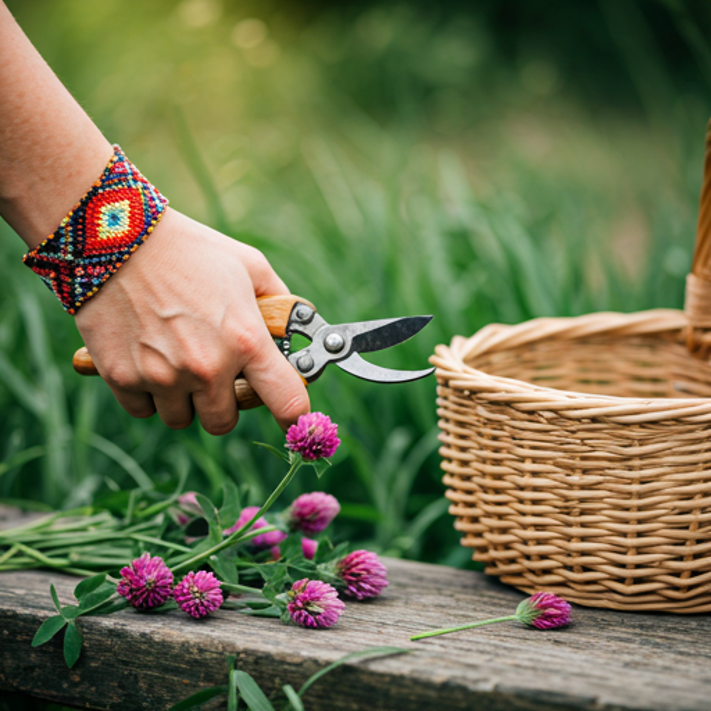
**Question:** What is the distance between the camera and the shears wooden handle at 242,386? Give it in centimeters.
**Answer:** 52.1 cm

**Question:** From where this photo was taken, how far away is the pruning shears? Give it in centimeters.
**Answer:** 52.2 cm

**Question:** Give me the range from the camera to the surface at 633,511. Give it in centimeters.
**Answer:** 49.9 cm

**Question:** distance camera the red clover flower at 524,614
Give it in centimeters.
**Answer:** 49.3 cm

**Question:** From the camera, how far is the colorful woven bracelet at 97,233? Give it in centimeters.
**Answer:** 48.5 cm

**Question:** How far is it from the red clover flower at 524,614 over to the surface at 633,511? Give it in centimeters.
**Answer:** 7.6 cm

